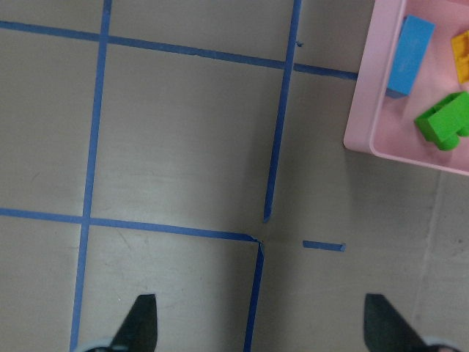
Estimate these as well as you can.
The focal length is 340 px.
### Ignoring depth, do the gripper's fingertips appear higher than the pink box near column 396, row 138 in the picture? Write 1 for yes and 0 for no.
0

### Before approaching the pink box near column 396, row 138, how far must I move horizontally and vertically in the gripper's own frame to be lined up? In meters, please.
Right 0.208 meters, up 0.077 meters

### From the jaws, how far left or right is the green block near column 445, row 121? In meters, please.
Right 0.256 meters

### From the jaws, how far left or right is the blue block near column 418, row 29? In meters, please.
Right 0.213 meters

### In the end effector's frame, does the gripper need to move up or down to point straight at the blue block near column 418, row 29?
Up

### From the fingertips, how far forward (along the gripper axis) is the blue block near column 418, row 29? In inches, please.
11.1 inches

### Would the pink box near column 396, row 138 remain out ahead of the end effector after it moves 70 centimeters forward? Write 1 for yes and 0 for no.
0

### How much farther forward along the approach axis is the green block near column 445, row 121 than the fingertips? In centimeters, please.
28.5 centimeters

